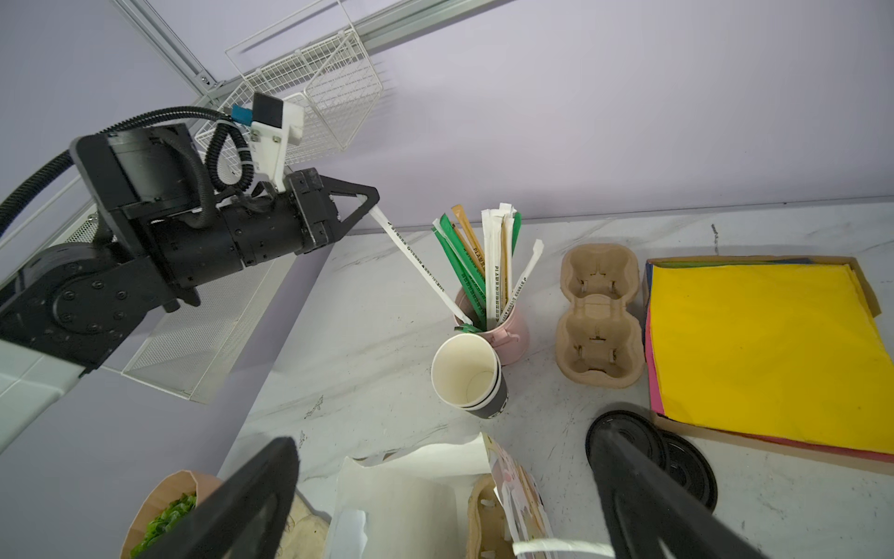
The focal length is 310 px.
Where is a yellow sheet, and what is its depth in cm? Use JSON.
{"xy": [774, 362], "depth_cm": 34.4}
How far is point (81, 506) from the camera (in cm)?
48.3
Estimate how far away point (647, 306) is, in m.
0.424
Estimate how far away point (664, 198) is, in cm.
54.8
